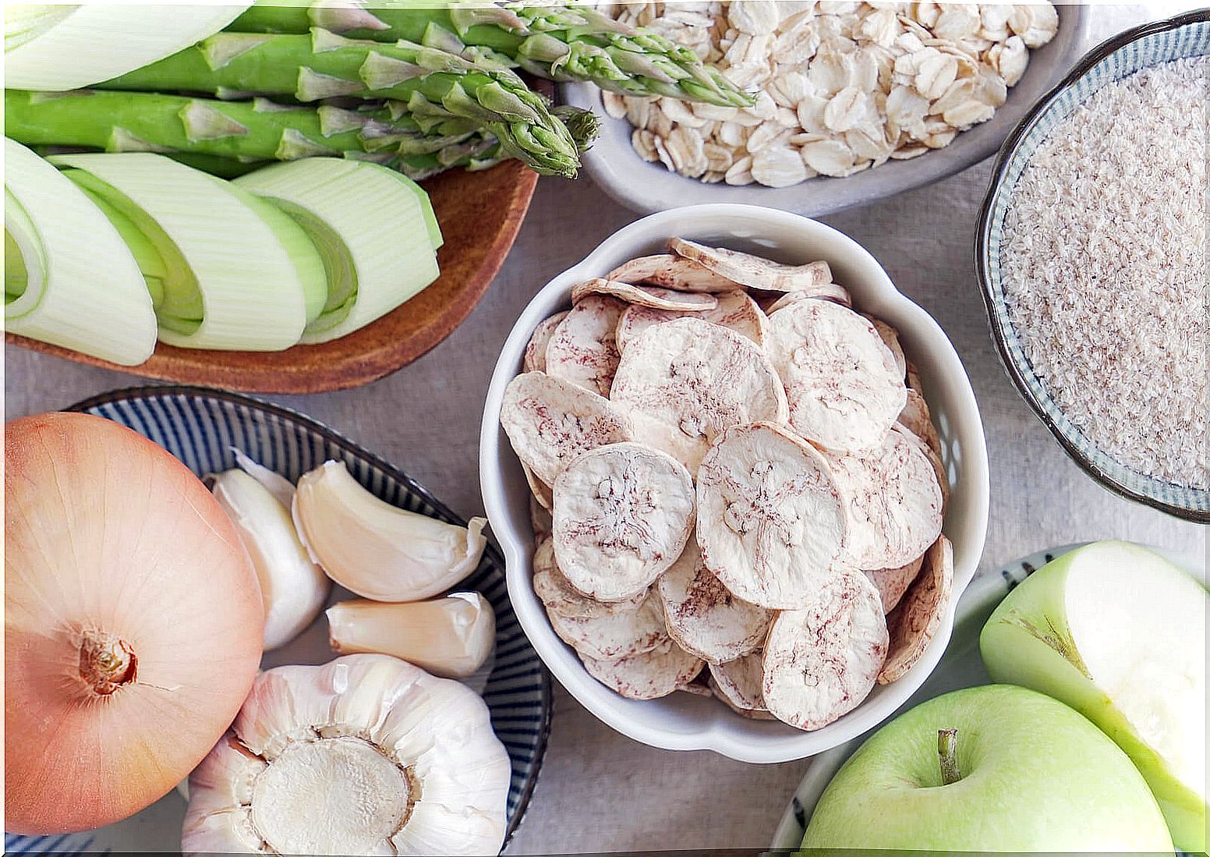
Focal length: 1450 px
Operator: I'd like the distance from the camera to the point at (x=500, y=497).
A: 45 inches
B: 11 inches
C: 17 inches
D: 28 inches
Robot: B: 11 inches
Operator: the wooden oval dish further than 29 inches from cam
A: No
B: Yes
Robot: A: No
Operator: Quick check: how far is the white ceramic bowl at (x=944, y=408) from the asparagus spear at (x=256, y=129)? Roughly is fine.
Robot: 6 inches
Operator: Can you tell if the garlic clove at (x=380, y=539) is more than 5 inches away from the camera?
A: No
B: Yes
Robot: B: Yes
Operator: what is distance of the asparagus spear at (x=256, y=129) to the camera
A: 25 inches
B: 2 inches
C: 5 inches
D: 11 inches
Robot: D: 11 inches
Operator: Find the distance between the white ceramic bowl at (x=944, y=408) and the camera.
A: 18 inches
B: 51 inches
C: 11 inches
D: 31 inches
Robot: C: 11 inches
